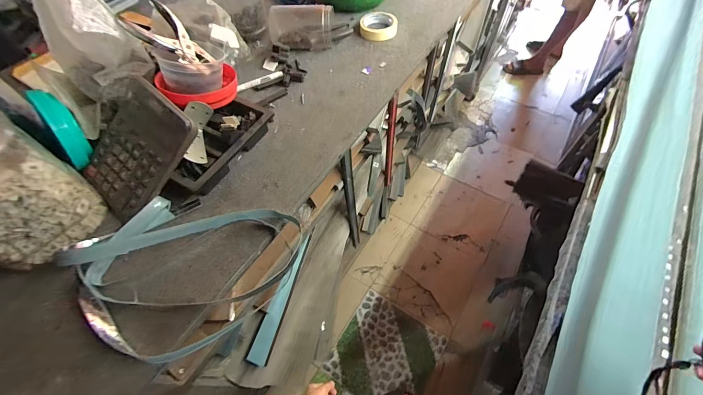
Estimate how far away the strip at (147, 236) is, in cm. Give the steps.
Edge pixels: (97, 334), (298, 219)
Actual size: about 33.9 cm
Size in the image = sqrt((298 - 97)^2 + (334 - 219)^2) = 232 px
Focal length: about 310 px
Depth = focal length * actual size / size in the image = 310 * 33.9 / 232 = 45.3 cm
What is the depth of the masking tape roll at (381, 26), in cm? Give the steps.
Edge pixels: (358, 26), (397, 26)
Actual size: about 9.8 cm
Size in the image = 397 - 358 = 39 px
Depth = focal length * actual size / size in the image = 310 * 9.8 / 39 = 77.9 cm
